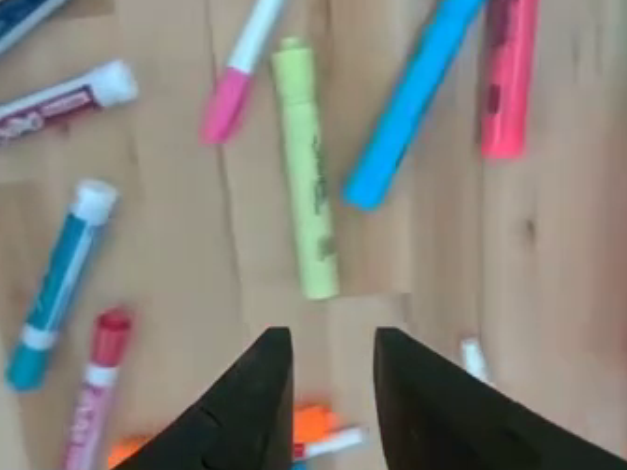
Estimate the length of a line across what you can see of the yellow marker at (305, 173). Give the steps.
Physical span ≈ 12.1 cm
Edges: (290, 38), (320, 299)
Span in pixels = √((320 - 290)² + (299 - 38)²) = 263 px
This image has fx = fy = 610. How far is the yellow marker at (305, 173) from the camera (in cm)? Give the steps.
Depth = focal length × physical span / span in pixels = 610 × 12.1 / 263 = 28.1 cm
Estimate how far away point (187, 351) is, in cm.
32.3
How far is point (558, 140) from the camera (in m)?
0.284
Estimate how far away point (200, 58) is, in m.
0.283
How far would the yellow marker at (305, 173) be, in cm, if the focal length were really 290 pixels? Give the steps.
Depth = focal length × physical span / span in pixels = 290 × 12.1 / 263 = 13.3 cm
